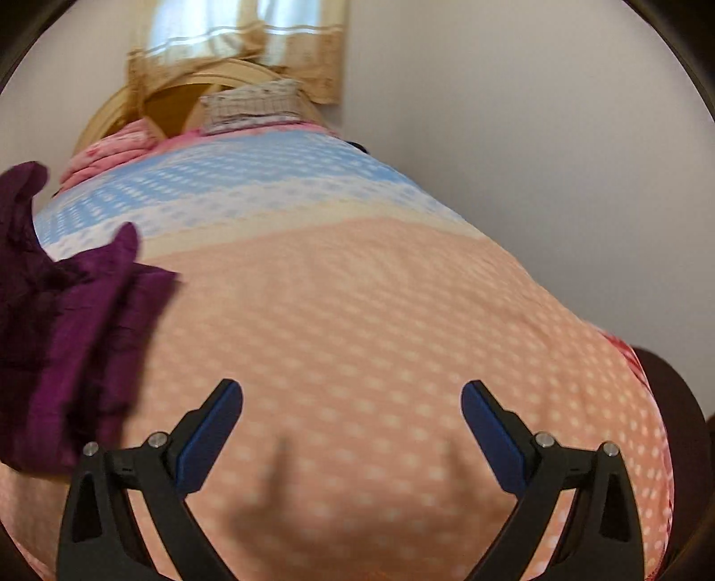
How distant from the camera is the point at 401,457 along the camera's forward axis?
0.478ft

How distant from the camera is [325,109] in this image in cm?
148.8

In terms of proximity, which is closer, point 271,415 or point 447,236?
point 271,415

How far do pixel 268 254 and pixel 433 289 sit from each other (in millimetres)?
184

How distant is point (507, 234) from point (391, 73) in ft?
4.483

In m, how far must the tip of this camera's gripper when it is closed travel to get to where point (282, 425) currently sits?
0.065

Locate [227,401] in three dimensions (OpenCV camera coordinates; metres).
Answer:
(-0.048, 0.038, 0.096)

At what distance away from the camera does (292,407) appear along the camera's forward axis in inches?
6.60

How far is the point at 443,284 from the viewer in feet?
0.895

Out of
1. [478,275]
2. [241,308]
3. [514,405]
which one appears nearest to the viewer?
[514,405]

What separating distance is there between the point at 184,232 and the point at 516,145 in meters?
1.254

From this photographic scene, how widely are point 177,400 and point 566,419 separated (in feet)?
0.979

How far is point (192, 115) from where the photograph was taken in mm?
1192

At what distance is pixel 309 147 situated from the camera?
0.752 m

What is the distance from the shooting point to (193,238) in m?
0.338

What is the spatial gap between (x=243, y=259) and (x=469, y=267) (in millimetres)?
268

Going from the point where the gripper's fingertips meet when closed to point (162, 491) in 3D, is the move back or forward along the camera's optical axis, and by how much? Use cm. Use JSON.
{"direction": "back", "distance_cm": 8.8}

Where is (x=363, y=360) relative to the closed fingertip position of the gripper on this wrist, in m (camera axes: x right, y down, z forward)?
(0.009, 0.005, 0.069)

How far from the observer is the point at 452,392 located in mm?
180

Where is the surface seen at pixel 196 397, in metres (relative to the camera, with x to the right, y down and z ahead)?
(-0.109, 0.066, 0.165)

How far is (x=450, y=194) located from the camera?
141.5 cm

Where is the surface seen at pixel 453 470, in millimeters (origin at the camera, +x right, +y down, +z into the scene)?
(65, 103, 139)

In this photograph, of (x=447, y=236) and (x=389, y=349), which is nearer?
(x=389, y=349)

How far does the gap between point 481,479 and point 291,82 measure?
1902 mm

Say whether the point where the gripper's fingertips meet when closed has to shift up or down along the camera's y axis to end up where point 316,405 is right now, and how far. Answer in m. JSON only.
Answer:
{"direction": "down", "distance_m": 0.029}

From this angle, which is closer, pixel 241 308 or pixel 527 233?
pixel 241 308

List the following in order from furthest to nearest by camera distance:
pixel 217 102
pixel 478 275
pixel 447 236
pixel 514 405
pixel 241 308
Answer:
pixel 217 102 > pixel 447 236 > pixel 478 275 > pixel 241 308 > pixel 514 405
